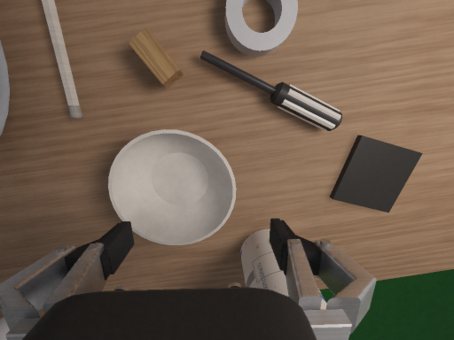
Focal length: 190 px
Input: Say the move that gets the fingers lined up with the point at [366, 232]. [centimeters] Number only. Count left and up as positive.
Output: -19.7, -7.4
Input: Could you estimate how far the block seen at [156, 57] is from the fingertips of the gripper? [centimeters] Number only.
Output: 13.9
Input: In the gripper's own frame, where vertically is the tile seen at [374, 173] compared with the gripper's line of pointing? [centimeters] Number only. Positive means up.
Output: 0.7
